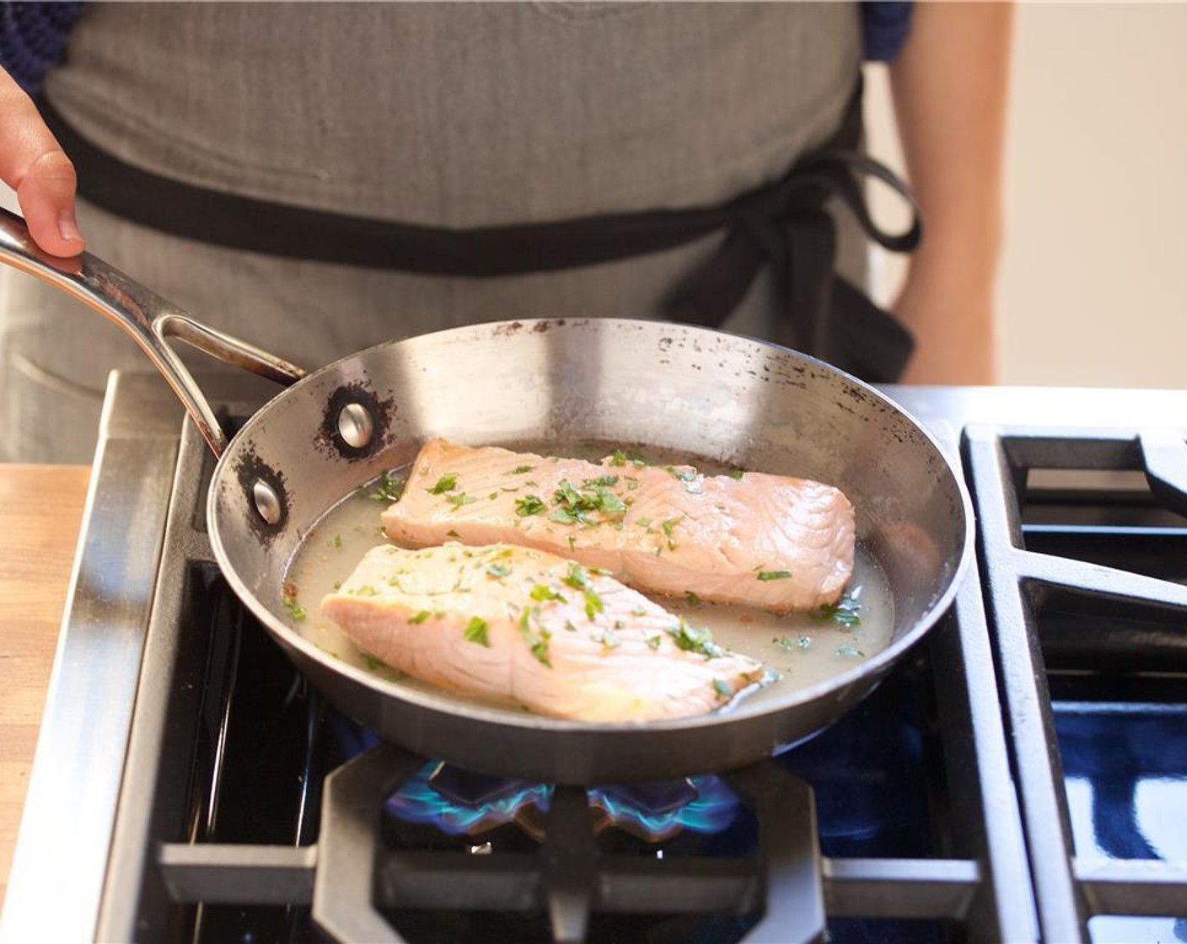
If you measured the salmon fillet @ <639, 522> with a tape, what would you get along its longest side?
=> 17.1 cm
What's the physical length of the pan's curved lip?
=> 22.9 cm
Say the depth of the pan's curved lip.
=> 60.2 cm
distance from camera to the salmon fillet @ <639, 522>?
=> 75.6 cm
